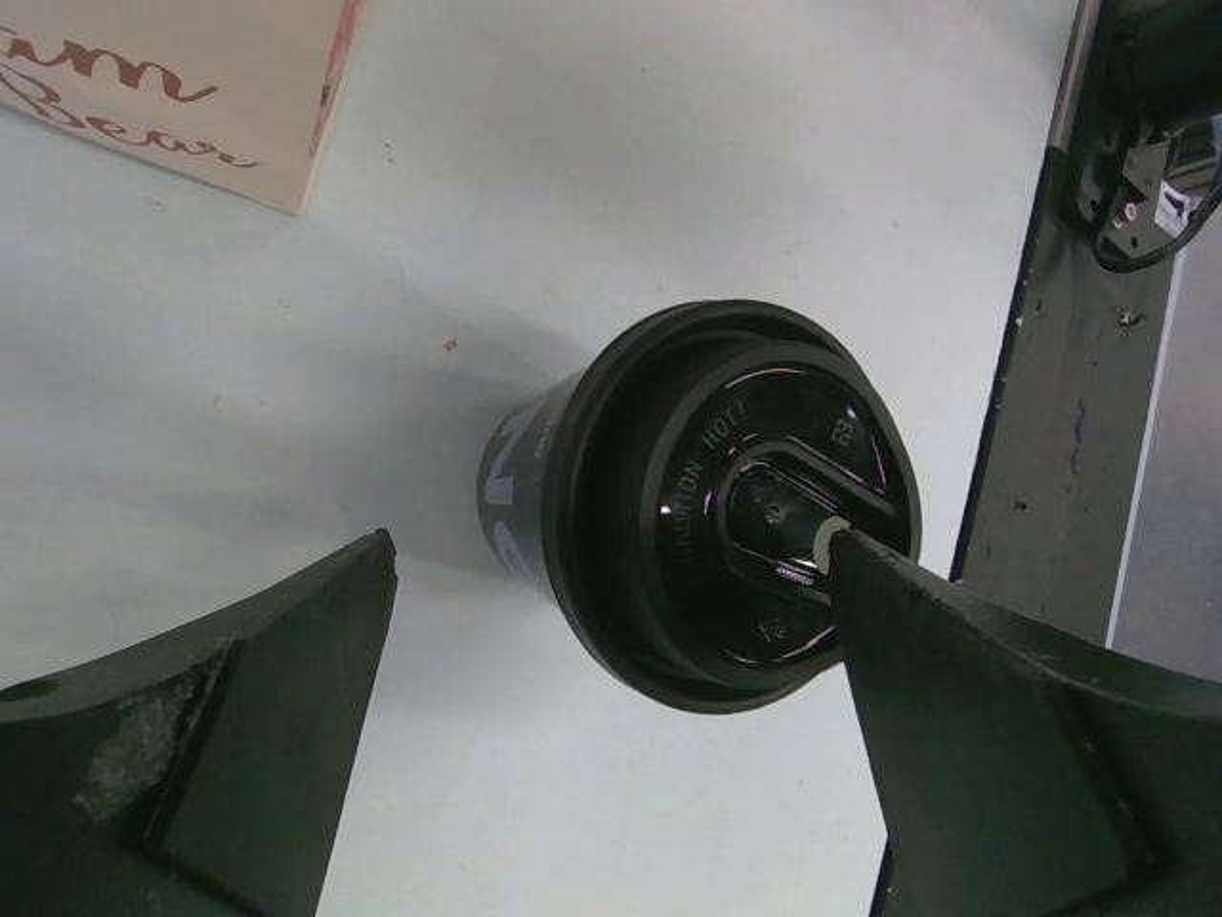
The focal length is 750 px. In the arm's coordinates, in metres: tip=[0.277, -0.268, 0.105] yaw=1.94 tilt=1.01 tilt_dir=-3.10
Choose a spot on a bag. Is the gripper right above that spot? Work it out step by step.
Bag: pixel (218, 90)
Spot straight below the gripper: (608, 552)
Error right in the picture: about -0.072 m
Error up in the picture: about 0.091 m
Picture right, in the arm's axes = (cos(yaw), sin(yaw)) = (cos(1.94), sin(1.94)) = (-0.361, 0.933)
Picture up, in the arm's axes = (-sin(yaw), cos(yaw)) = (-0.933, -0.361)
Move = error right * picture right + error up * picture up = -0.072 * (-0.361, 0.933) + 0.091 * (-0.933, -0.361) = (-0.059, -0.100) m
New position = tip + move = (0.277, -0.268) + (-0.059, -0.100) = (0.218, -0.368) m
Distance to move = sqrt((-0.059)^2 + (-0.100)^2) = 0.116 m
Lined up (within 0.02 m)? 0.116 >= 0.02, so no
